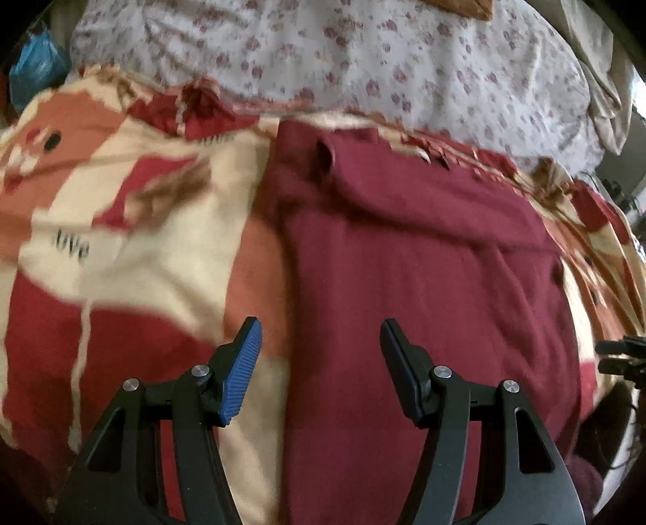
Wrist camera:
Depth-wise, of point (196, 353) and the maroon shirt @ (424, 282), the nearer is point (196, 353).
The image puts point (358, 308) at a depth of 164 mm.
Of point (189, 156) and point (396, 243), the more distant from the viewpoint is point (189, 156).
